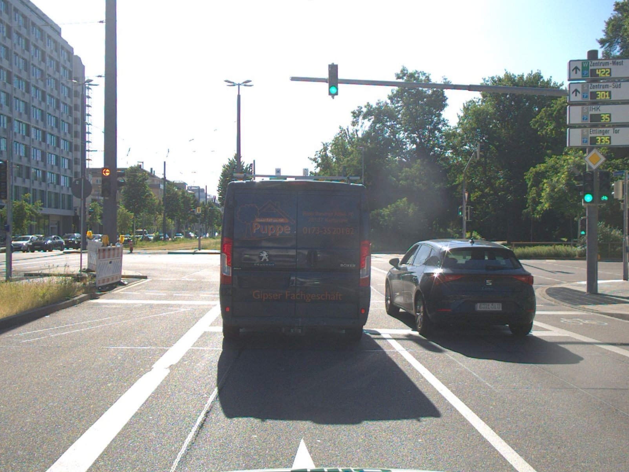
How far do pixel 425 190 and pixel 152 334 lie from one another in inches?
1901

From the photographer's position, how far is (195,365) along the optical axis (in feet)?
23.9

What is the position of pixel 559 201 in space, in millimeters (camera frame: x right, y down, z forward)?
(14809, -2006, 38582)

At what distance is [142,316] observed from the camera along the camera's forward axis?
448 inches

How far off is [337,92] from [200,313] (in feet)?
25.9

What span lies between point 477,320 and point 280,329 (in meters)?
2.89

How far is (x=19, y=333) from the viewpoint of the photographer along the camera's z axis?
30.4 ft

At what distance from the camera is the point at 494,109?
227 feet

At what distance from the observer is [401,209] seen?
5340 cm

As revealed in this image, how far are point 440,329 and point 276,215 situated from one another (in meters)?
3.20

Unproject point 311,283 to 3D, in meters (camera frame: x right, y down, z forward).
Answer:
(-0.04, 0.58, 8.24)

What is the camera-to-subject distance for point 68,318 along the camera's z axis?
11078mm

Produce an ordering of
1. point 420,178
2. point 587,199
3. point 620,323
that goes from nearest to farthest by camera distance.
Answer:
point 620,323 < point 587,199 < point 420,178

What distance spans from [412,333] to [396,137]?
214 feet

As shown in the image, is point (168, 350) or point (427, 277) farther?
point (427, 277)

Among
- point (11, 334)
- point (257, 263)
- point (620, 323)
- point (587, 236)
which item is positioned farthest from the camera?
point (587, 236)

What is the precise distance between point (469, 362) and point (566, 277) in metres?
16.7

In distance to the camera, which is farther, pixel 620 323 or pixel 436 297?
pixel 620 323

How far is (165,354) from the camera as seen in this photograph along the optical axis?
7.81 metres

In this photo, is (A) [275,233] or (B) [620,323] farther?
(B) [620,323]

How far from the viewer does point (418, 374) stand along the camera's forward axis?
6.96 metres

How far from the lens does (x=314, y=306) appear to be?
820 cm

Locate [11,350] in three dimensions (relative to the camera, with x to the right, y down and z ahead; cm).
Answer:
(-381, 137, 795)
